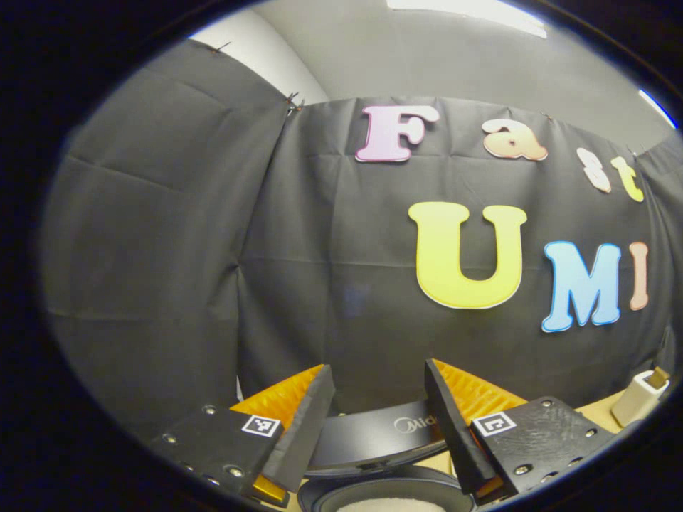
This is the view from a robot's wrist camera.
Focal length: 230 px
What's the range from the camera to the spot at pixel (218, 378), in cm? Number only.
55.8

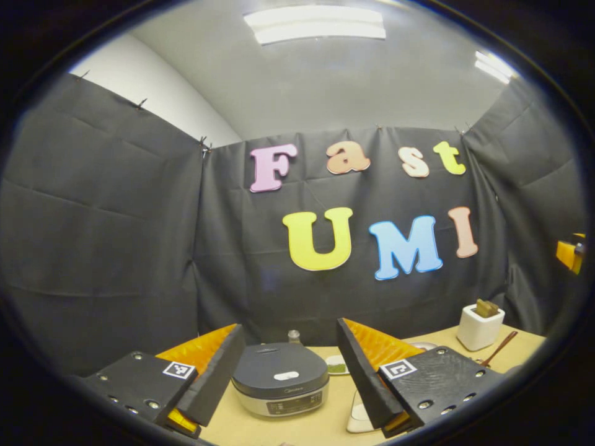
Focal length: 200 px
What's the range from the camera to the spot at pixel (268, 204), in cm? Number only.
108.1

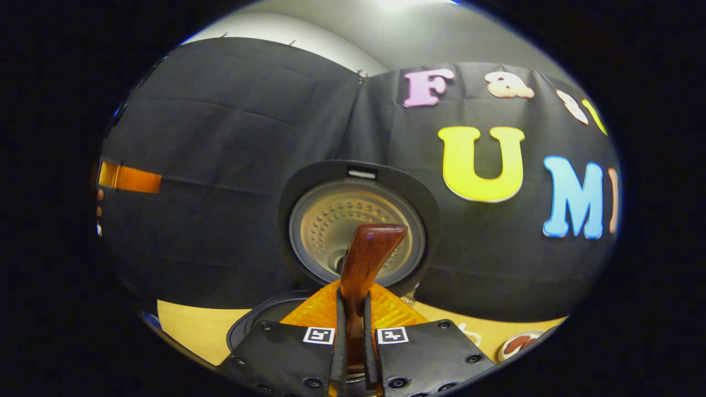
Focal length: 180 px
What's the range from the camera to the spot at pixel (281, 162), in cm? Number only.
74.9

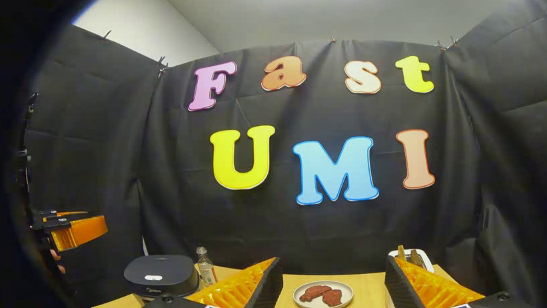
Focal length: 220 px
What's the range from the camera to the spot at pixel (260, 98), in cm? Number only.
110.9

